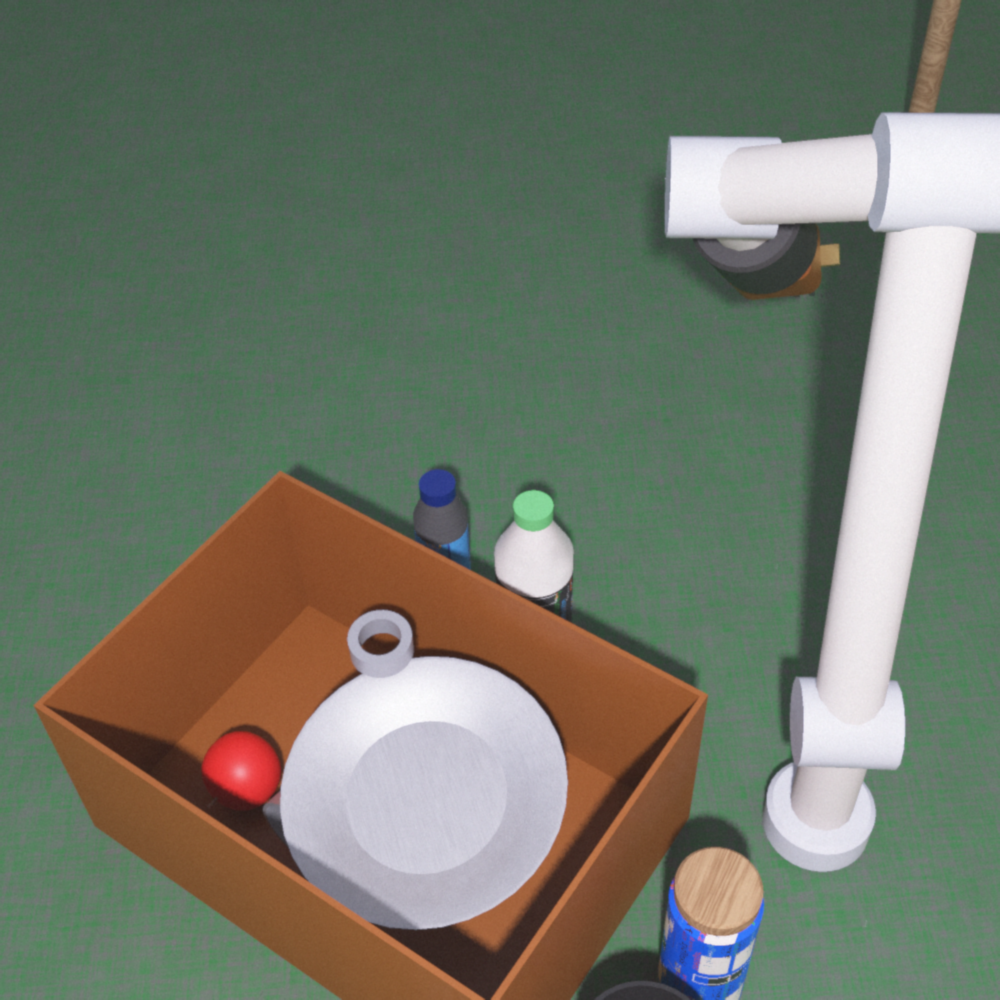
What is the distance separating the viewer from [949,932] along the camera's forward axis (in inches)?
39.29

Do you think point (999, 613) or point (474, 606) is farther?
point (999, 613)

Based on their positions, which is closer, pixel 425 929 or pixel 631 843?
pixel 631 843

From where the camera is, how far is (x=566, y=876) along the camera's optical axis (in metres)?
1.03

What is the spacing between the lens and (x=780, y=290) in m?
0.98

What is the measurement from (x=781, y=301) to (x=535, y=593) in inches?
21.71

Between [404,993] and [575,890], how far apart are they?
0.13 meters

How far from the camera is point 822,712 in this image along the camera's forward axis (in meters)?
0.92

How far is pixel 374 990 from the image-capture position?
912 mm

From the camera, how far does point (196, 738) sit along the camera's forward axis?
44.06 inches

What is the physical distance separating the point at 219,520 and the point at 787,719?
0.54 metres

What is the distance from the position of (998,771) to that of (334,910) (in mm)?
548

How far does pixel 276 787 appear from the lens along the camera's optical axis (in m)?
1.06

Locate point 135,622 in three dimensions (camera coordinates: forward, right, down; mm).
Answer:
(998, -263, 89)

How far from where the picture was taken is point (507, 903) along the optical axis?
1018 mm

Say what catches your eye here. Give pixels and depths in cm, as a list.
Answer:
- plate (424,793): 98.6 cm
- bottle (442,518): 113.5 cm

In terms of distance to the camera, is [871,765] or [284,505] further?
[284,505]

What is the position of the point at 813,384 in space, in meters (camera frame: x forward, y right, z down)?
(1.376, 0.312, -0.115)
